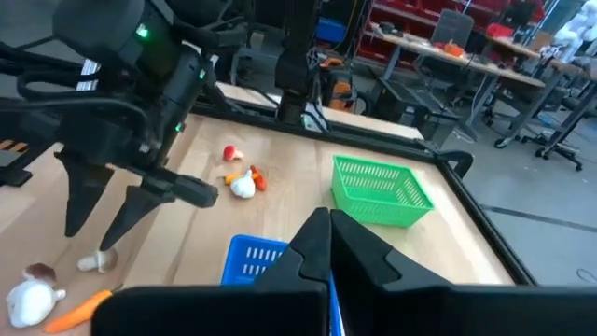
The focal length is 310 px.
If the two objects were slid sideways until they lined up along the camera's line of sight, which would be blocked from view, the orange carrot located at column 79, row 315 or the garlic bulb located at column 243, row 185?
(A) the orange carrot (B) the garlic bulb
B

If this photo were mirrored top-to-bottom, would the garlic bulb appear on the right or left of the orange carrot?
(A) right (B) left
A

If this photo were rotated a quarter turn counterclockwise, would the orange carrot end up above or below the garlic bulb?
(A) above (B) below
B

If this were one lens of a stereo pair, which would show the smaller disparity between left and right images: the orange carrot or the garlic bulb?
(A) the garlic bulb (B) the orange carrot
A

